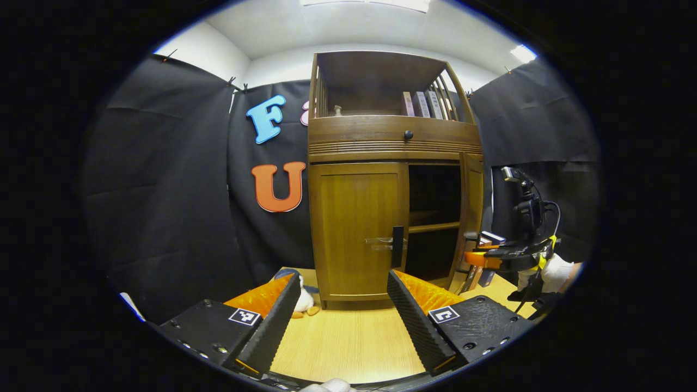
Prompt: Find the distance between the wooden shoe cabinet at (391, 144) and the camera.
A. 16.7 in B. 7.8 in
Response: A.

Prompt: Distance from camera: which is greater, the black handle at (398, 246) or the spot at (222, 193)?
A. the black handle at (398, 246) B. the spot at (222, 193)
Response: B.

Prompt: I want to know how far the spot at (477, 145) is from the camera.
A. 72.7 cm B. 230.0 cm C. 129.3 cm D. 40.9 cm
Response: D.

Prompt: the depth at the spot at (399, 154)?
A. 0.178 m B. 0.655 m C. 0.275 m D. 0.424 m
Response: D.

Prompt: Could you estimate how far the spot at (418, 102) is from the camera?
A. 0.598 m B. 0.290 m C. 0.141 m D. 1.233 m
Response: A.

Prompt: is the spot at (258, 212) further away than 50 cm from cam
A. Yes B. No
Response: A.

